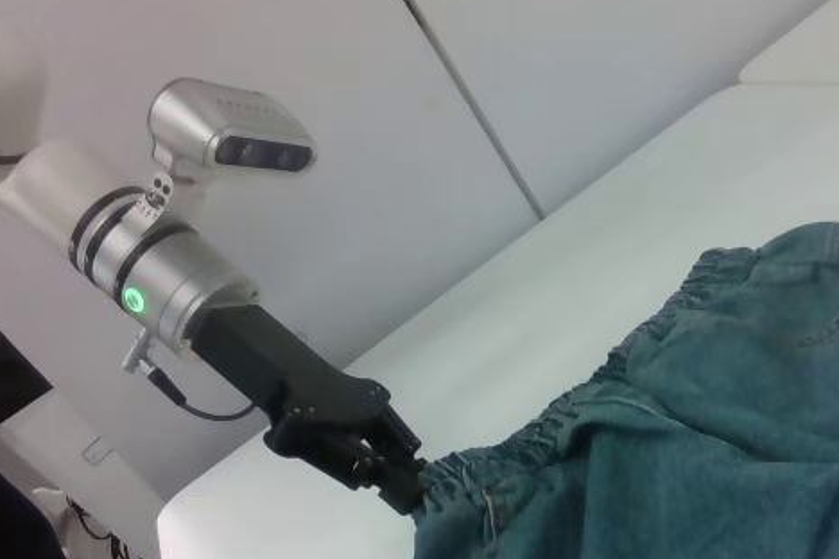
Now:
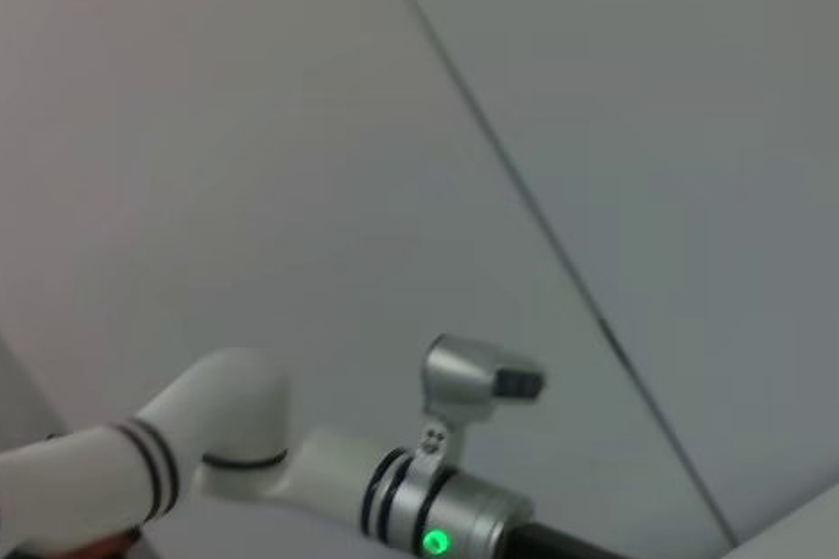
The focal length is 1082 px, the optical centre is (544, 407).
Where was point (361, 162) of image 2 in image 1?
out of view
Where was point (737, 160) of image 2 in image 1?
out of view
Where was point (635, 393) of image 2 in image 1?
[431, 60]
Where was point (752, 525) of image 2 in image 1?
[555, 198]
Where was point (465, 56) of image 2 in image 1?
out of view
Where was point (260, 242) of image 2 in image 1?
out of view
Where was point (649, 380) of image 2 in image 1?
[445, 46]
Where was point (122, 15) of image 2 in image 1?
out of view
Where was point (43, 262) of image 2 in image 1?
out of view
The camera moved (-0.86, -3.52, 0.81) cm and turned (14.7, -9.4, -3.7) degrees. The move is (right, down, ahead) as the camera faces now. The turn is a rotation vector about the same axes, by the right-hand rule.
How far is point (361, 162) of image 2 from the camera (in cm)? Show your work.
Same point in image 1: out of view, so can't triangulate
Depth ~ 85.9 cm
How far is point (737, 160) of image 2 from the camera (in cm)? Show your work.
Same point in image 1: out of view, so can't triangulate
Depth ~ 91.6 cm
